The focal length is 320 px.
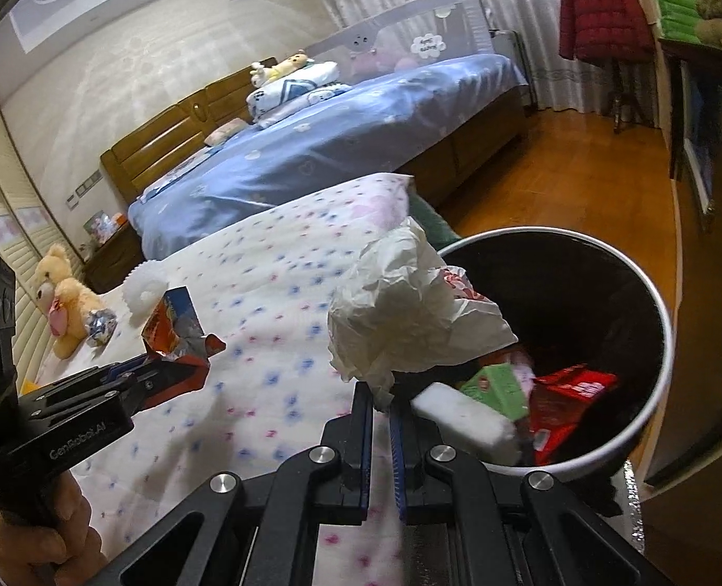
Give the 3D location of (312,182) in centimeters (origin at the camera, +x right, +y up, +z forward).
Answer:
(-11.4, 25.7, 71.8)

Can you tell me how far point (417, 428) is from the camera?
8.4cm

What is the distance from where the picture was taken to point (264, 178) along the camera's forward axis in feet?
2.15

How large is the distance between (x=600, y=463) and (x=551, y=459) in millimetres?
57

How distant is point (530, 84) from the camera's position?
5.557ft

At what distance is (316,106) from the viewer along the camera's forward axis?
146.6cm

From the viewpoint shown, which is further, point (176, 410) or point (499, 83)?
point (499, 83)

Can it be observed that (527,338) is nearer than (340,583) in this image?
No

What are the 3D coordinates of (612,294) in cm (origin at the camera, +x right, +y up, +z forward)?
(19.5, 0.2, 19.6)

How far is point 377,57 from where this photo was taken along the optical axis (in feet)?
5.79

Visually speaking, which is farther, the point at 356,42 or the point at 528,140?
the point at 356,42

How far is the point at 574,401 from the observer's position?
0.16 m

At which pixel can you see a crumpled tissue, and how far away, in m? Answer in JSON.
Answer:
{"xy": [401, 326], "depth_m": 0.102}

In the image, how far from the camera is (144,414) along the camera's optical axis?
0.748ft

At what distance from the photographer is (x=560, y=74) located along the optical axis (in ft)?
5.03

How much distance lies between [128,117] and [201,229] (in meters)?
2.23

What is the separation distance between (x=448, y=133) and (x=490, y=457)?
43.00 inches

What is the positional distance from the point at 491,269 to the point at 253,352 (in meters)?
0.21
